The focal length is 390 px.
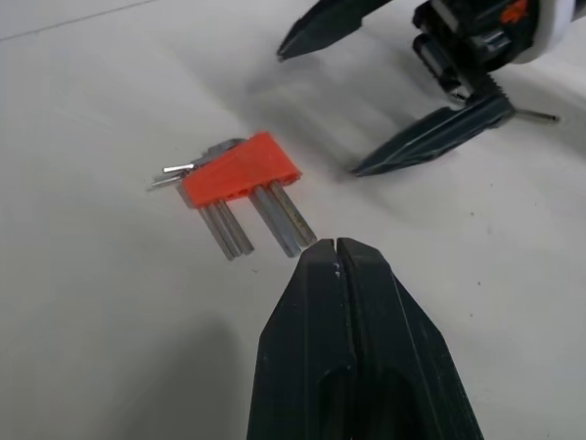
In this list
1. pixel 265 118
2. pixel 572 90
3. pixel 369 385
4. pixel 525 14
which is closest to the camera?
pixel 369 385

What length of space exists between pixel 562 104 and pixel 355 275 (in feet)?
0.871

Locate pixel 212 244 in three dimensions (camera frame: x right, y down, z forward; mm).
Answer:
(-33, 10, 159)

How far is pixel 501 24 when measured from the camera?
0.156 metres

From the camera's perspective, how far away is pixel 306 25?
19.2cm

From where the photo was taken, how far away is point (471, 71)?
0.563ft

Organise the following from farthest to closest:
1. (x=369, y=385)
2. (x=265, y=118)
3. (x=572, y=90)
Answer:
(x=572, y=90)
(x=265, y=118)
(x=369, y=385)

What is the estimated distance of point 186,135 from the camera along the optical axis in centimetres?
19.3

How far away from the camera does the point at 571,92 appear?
10.50 inches

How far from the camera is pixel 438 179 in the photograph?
19.4 cm

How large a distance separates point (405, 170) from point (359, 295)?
0.140 m

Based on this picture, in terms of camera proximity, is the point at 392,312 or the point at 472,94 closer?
the point at 392,312

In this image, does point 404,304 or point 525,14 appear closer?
point 404,304

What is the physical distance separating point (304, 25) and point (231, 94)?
5.4cm

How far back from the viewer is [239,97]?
0.214 metres

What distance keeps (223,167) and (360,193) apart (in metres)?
0.065

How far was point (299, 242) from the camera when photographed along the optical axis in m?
0.165

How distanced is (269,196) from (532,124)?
179mm

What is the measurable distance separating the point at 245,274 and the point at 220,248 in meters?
0.015

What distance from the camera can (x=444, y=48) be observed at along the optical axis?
18.4 centimetres

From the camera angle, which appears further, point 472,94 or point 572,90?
point 572,90

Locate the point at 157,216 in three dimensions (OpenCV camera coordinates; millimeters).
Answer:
(-57, -1, 163)

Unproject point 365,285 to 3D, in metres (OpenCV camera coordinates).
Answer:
(0.013, 0.012, 0.072)
